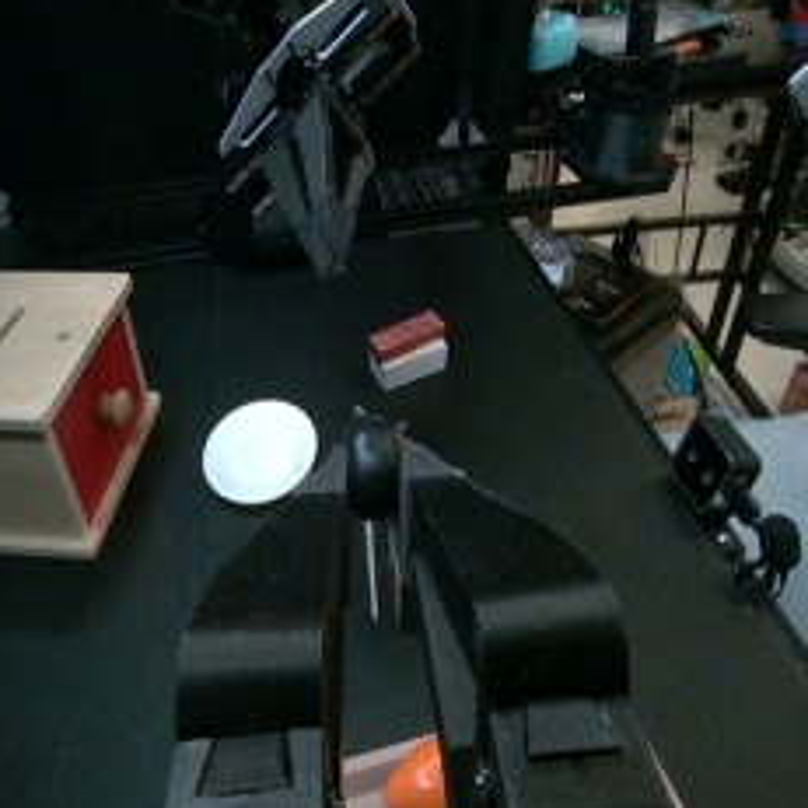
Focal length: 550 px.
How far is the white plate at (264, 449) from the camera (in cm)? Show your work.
Real span ≈ 9.2 cm
Edges: (219, 492), (298, 413)
Span in the image = √((298 - 219)² + (492 - 413)²) = 112 px
Depth = focal length × real span / span in the image = 550 × 9.2 / 112 = 45.2 cm
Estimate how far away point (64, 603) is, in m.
0.393
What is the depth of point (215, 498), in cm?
45.1
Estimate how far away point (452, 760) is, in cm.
10.0
